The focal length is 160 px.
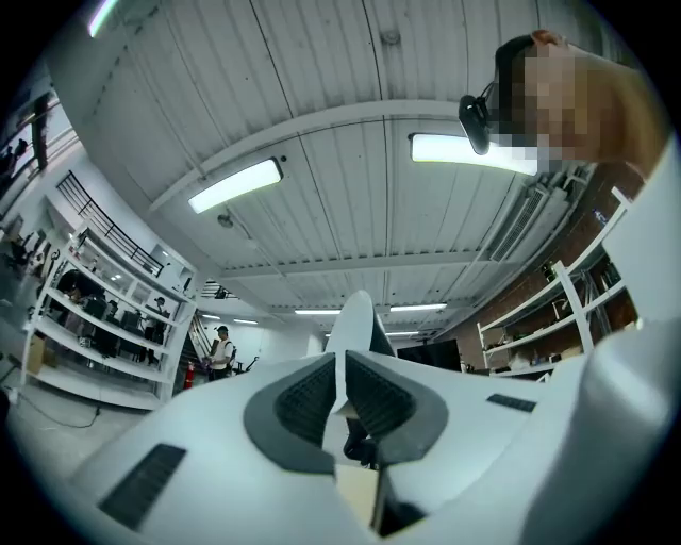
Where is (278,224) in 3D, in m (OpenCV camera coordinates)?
(-0.835, -0.655, 2.049)

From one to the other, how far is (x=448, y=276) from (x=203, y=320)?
807.1 centimetres

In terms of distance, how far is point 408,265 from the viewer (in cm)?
235.5

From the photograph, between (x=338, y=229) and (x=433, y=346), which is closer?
(x=338, y=229)

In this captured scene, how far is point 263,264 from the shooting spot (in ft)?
9.464

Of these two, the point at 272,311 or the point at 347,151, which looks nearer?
the point at 347,151

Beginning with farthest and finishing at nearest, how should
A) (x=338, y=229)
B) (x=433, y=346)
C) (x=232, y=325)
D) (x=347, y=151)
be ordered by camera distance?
(x=232, y=325) > (x=433, y=346) > (x=338, y=229) > (x=347, y=151)

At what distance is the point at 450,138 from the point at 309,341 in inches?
200.07

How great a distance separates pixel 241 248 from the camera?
98.78 inches

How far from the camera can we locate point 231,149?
1.035 metres

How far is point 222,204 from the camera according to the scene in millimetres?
1704

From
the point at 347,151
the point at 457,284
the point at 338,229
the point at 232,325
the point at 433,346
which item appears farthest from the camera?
the point at 232,325

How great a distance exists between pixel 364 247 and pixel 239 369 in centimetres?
536.2

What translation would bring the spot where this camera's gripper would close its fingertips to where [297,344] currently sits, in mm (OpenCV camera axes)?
(-1304, 2114, 4453)

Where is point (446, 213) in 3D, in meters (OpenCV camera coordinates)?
(1.311, -0.735, 1.728)

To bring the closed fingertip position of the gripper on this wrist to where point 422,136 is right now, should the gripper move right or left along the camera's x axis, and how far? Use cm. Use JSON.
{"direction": "right", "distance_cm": 53.9}

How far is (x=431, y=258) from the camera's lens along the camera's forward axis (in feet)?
7.644

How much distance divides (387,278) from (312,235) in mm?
1685

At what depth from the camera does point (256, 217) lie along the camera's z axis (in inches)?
76.97

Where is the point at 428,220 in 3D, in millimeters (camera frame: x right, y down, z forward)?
(1117, -660, 1859)

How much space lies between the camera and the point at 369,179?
1.486 m

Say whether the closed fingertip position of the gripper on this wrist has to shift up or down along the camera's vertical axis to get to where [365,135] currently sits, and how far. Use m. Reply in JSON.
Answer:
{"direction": "up", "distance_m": 1.228}

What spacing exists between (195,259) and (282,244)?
6.229 feet

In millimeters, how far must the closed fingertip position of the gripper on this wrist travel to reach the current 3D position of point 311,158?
1686

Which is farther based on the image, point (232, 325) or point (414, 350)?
point (232, 325)

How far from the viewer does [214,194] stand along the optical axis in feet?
4.027

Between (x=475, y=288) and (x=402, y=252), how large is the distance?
102.34 inches
